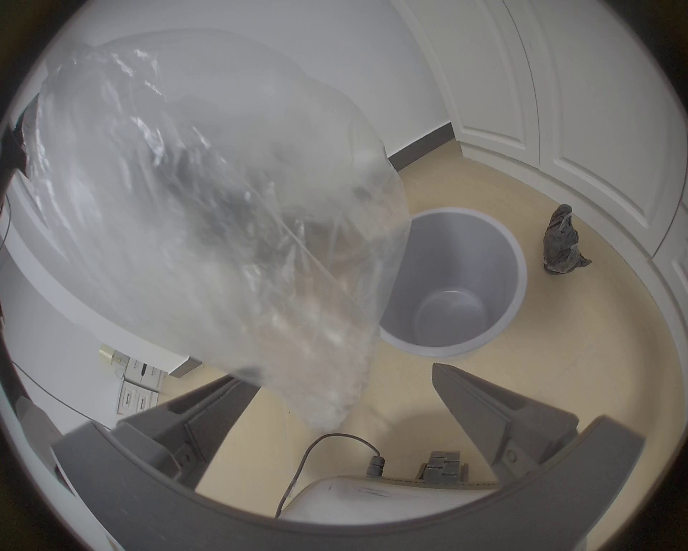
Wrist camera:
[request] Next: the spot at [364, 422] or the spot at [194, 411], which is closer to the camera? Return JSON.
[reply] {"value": "spot at [194, 411]"}
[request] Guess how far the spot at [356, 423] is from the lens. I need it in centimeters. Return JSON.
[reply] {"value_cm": 37.8}
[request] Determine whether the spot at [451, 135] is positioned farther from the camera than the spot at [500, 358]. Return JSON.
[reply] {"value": true}
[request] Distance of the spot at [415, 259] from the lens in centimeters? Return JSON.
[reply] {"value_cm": 34.7}
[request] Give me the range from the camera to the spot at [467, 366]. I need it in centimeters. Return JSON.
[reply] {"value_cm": 32.0}
